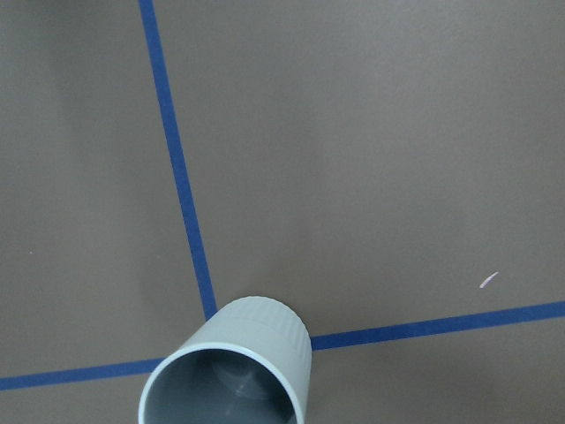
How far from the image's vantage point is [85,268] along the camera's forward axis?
0.997 ft

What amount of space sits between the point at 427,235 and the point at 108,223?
0.741 ft

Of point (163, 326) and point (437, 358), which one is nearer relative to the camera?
point (437, 358)

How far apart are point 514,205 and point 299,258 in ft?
0.469

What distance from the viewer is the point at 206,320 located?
0.294m

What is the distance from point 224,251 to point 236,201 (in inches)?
1.42

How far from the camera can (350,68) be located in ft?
0.884

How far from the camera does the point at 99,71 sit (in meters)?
0.292

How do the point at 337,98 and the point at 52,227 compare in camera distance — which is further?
the point at 52,227

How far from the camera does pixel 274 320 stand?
0.247 meters

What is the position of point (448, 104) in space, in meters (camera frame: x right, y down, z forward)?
(0.106, -0.068, 0.263)

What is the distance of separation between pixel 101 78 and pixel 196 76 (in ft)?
0.233

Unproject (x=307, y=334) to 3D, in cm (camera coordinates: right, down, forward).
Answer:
(1.6, 8.5, 27.9)

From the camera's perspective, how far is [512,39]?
0.838 feet

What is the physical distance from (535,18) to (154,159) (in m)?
0.265

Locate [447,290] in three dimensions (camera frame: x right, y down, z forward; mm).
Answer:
(108, 53, 270)

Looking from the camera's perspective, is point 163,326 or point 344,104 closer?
point 344,104

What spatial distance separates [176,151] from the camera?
289mm

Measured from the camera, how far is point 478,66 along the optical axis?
0.259 m

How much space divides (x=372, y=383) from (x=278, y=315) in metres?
0.087

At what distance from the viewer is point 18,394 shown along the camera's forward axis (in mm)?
319
